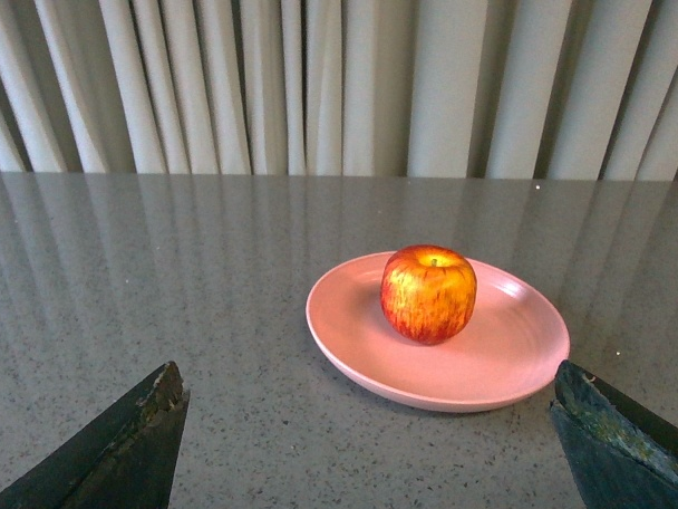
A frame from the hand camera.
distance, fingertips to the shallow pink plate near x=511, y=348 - 10.7 inches
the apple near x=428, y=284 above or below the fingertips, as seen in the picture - above
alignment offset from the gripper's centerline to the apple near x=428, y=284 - right: 2.6 inches, down: 3.6 inches
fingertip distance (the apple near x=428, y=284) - 8.6 inches
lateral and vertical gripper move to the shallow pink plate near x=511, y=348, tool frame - right: 5.3 inches, down: 5.8 inches
